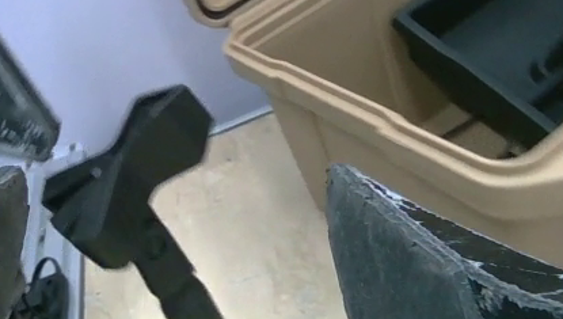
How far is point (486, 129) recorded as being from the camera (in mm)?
507

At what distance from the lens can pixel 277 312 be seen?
0.439 metres

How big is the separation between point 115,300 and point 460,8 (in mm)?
364

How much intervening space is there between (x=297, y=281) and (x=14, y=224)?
0.341 m

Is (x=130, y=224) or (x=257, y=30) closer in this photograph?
(x=130, y=224)

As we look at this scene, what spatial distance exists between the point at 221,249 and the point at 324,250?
8.7 centimetres

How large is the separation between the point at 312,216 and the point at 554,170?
273 millimetres

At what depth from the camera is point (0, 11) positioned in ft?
1.829

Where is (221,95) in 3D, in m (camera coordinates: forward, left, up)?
(0.676, 0.070, 0.074)

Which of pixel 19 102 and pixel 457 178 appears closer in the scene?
pixel 19 102

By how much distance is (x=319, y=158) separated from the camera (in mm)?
410

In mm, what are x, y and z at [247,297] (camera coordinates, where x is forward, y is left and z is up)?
(455, 28, -103)

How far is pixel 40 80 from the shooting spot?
0.615 m

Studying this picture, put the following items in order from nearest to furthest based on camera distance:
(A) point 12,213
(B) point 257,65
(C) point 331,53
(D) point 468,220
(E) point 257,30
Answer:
1. (A) point 12,213
2. (D) point 468,220
3. (B) point 257,65
4. (E) point 257,30
5. (C) point 331,53

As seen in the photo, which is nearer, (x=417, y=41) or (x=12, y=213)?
(x=12, y=213)

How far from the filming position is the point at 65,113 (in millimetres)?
646

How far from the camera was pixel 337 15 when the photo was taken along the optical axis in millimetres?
430

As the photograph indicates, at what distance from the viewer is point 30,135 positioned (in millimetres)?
225

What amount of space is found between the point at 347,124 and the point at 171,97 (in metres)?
0.108

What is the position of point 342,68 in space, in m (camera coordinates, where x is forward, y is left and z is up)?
(0.454, -0.044, 0.069)

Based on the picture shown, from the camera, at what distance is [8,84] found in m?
0.217

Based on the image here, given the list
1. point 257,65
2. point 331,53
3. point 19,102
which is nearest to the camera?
point 19,102

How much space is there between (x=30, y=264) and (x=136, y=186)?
35.5 cm
